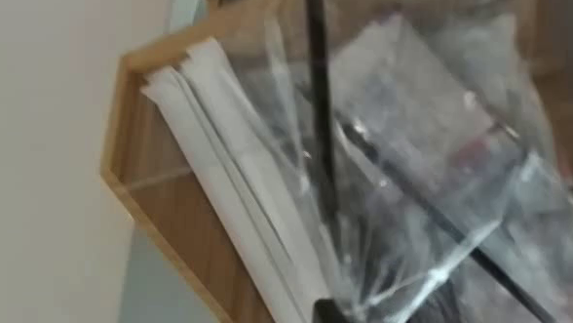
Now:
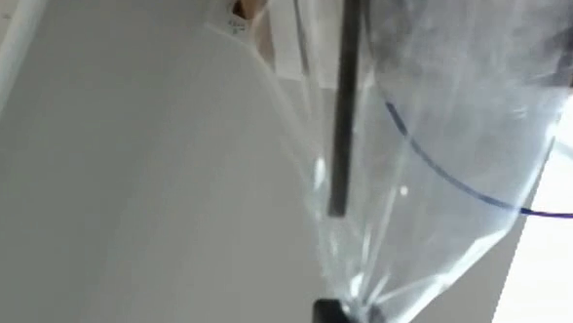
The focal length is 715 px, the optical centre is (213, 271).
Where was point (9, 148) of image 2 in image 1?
out of view
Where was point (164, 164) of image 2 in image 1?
out of view
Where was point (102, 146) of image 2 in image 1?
out of view
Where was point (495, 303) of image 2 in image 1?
out of view
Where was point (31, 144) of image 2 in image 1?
out of view
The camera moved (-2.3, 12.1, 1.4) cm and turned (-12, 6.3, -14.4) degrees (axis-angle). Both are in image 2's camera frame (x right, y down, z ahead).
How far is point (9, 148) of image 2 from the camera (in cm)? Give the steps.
In image 1: out of view, so can't triangulate
Depth ~ 77.7 cm
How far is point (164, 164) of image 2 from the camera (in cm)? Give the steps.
In image 1: out of view, so can't triangulate
Depth ~ 81.5 cm
